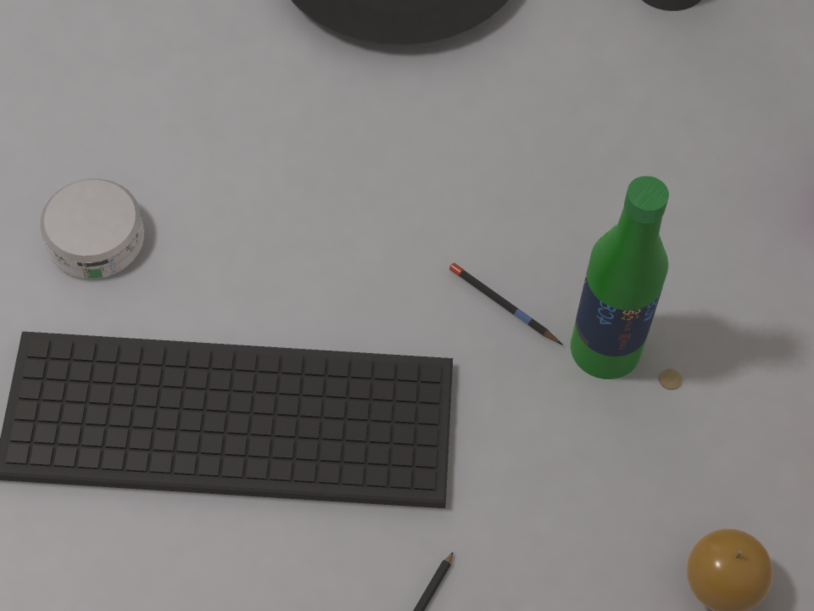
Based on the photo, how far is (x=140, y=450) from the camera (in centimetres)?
127.9

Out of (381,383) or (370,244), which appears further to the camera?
(370,244)

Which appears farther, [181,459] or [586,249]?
[586,249]

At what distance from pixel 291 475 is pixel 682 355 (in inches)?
13.59

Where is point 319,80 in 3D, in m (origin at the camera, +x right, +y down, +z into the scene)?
(-0.081, -0.208, 1.487)

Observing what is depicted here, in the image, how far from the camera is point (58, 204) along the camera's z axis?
1370 mm

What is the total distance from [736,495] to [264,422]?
382 millimetres

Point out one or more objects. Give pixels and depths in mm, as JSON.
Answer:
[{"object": "bottle", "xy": [622, 285], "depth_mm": 1214}, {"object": "pencil", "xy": [503, 302], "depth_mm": 1364}]

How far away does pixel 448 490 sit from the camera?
4.212 feet

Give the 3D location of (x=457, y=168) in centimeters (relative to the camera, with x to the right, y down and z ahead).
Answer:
(4.5, -12.3, 144.1)

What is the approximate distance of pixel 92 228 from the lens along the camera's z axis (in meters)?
1.358

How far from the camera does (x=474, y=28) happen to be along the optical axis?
1.523 metres

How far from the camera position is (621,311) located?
4.067 feet

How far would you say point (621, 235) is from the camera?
118.6 cm

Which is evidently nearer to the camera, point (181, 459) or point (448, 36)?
point (181, 459)

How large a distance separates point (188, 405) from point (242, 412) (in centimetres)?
4.4

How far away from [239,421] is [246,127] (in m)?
0.304

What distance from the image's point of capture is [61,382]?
130.8 cm
